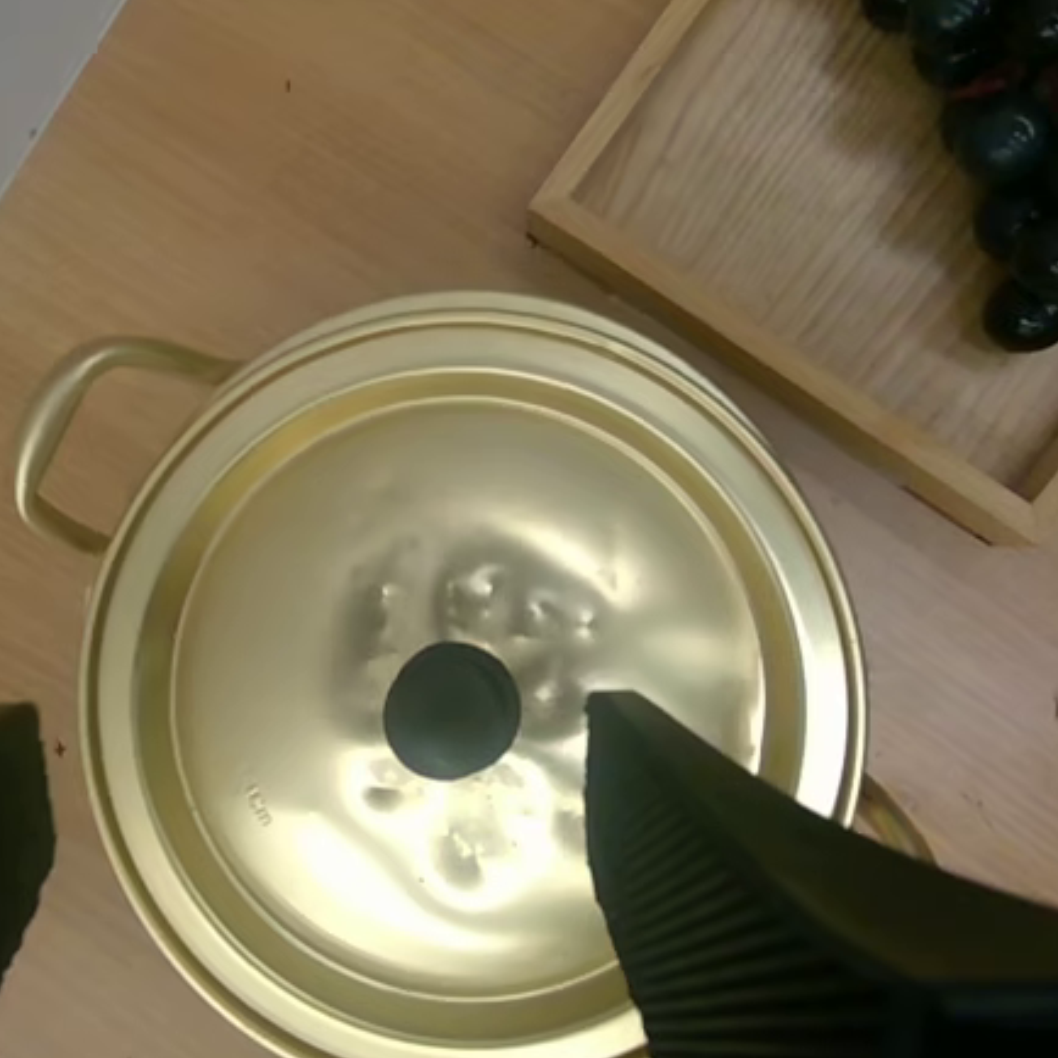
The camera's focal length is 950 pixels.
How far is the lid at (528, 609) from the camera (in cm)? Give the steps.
True size ≈ 17.3 cm
Opposite edges: (213, 1000), (708, 387)
Size in the image = √((708 − 213)² + (1000 − 387)²) = 788 px
Depth = focal length × true size / size in the image = 950 × 17.3 / 788 = 20.9 cm
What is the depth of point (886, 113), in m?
0.261
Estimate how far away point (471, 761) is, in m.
0.190
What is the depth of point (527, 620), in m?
0.205
